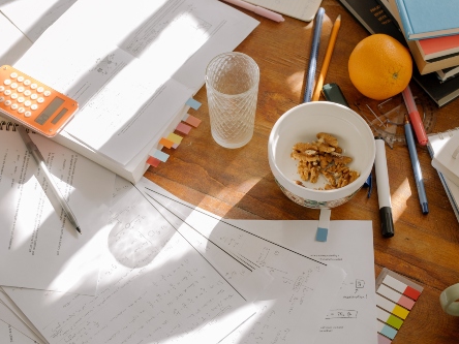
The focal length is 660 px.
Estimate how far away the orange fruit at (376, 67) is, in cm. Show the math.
Edges: (379, 33), (379, 100)
Physical size parallel to the image plane ~ 10.3 cm
Size in pixels = 100 - 33 = 67 px
Distance from the camera = focal length * physical size / size in pixels = 660 * 10.3 / 67 = 101.5 cm
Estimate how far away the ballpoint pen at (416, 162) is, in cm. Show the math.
Edges: (406, 120), (427, 214)
Physical size parallel to the image plane ~ 14.7 cm
Size in pixels = sqrt((427 - 406)**2 + (214 - 120)**2) = 96 px
Distance from the camera = focal length * physical size / size in pixels = 660 * 14.7 / 96 = 101.1 cm
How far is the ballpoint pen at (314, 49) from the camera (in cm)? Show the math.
Edges: (320, 7), (307, 102)
Physical size parallel to the image plane ~ 16.0 cm
Size in pixels = sqrt((320 - 307)**2 + (102 - 7)**2) = 96 px
Distance from the camera = focal length * physical size / size in pixels = 660 * 16.0 / 96 = 110.0 cm
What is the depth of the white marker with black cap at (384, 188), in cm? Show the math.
Edges: (377, 138), (388, 238)
Physical size parallel to the image plane ~ 14.8 cm
Size in pixels = sqrt((388 - 377)**2 + (238 - 138)**2) = 101 px
Distance from the camera = focal length * physical size / size in pixels = 660 * 14.8 / 101 = 96.7 cm
